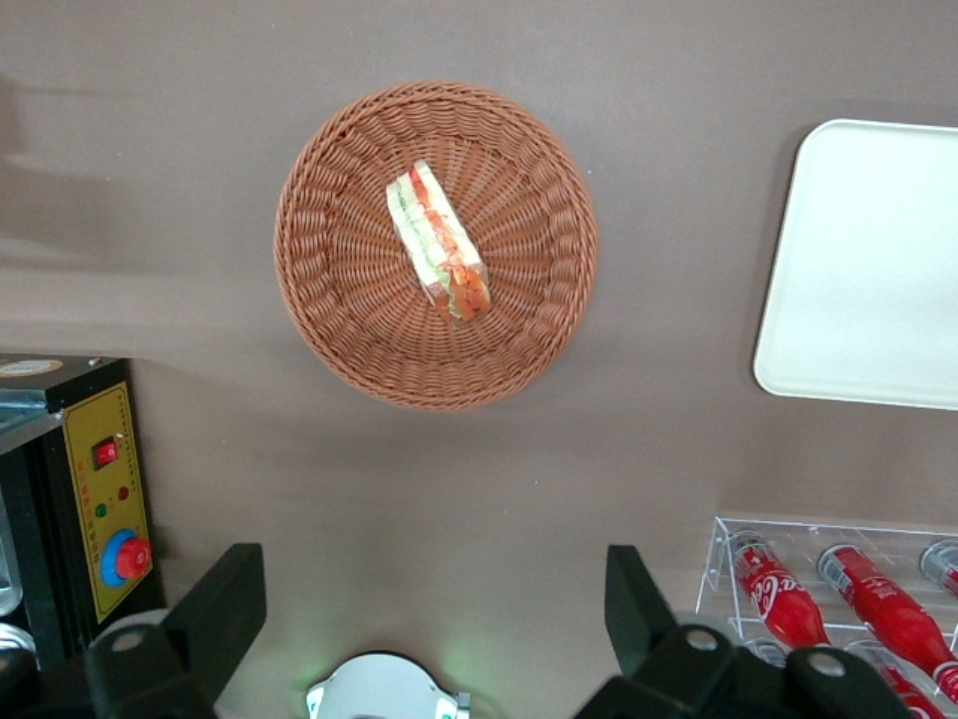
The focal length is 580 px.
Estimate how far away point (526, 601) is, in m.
0.684
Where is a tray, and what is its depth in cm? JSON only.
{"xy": [868, 270], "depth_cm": 56.6}
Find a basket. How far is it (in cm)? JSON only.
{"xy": [345, 300], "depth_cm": 58.2}
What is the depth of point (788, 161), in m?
0.544
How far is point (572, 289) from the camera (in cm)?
53.9
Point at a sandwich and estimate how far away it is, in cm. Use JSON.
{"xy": [439, 243], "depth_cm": 46.6}
